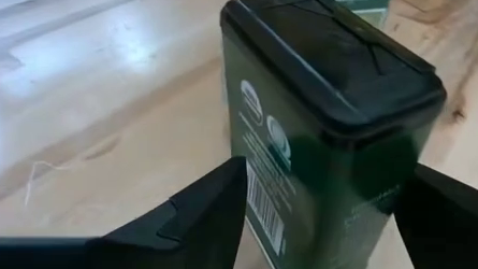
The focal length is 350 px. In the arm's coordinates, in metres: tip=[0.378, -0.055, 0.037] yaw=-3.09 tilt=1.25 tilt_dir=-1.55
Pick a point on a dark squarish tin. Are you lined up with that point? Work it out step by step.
Dark squarish tin: pixel (328, 122)
Spot straight below the gripper: (308, 175)
Offset right in the image: about -0.004 m
Offset up in the image: about -0.025 m, ignoring height (the point only appears above the landing spot because of the viewpoint)
Image right, in the arm's axes = (cos(yaw), sin(yaw)) = (cos(-3.09), sin(-3.09)) = (-0.999, -0.052)
Image up, in the arm's axes = (-sin(yaw), cos(yaw)) = (0.052, -0.999)
Move = offset right * image right + offset up * image up = -0.004 * (-0.999, -0.052) + (-0.025) * (0.052, -0.999) = (0.003, 0.025) m
Target = tip + move = (0.378, -0.055) + (0.003, 0.025) = (0.381, -0.030) m
Length of the move = sqrt(0.003^2 + 0.025^2) = 0.025 m
Lined up (within 0.02 m)? 0.025 >= 0.02, so no
